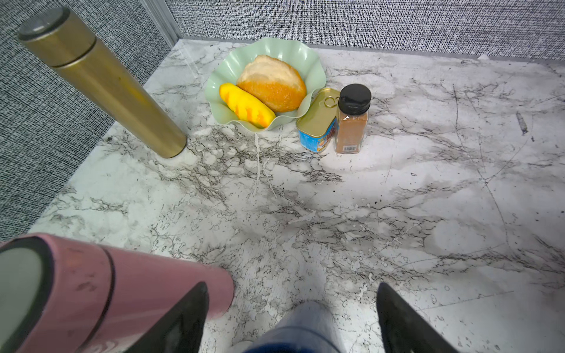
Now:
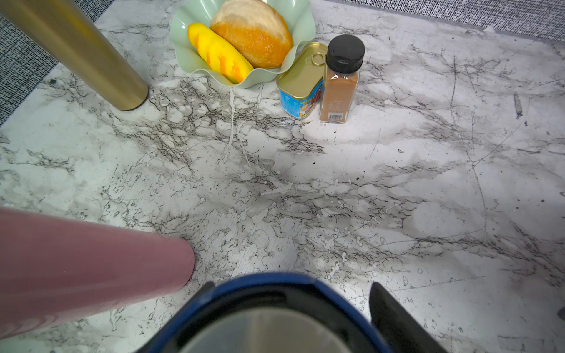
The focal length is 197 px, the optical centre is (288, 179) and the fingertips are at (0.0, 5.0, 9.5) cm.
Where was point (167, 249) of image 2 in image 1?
[209, 277]
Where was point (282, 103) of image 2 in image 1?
[301, 140]
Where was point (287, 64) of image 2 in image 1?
[304, 109]
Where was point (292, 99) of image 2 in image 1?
[310, 137]
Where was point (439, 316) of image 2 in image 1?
[472, 333]
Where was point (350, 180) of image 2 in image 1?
[368, 204]
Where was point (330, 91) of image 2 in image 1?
[343, 129]
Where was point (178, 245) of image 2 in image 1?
[218, 273]
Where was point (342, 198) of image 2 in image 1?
[363, 222]
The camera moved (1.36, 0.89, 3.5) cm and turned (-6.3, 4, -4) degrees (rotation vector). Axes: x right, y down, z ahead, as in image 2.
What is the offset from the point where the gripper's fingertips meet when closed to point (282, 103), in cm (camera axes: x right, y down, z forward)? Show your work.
Match in image 1: (301, 140)
Lens distortion: small, but non-square pixels can throw off triangulation
Depth ≈ 29.8 cm
Right of the camera ≈ -0.8 cm
Down from the camera ≈ -10.9 cm
From the fingertips = (right, down, depth) − fingertips = (-0.8, -10.9, 29.8) − (0.0, 5.0, 9.5) = (-0.8, -15.9, 20.3) cm
Between the fingers? no
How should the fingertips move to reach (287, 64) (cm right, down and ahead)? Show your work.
Match in image 1: (304, 109)
Lens distortion: small, but non-square pixels can throw off triangulation
Depth ≈ 27.3 cm
Right of the camera ≈ -0.1 cm
Down from the camera ≈ -15.0 cm
From the fingertips = (right, down, depth) − fingertips = (-0.1, -15.0, 27.3) − (0.0, 5.0, 9.5) = (-0.1, -20.0, 17.8) cm
Between the fingers? no
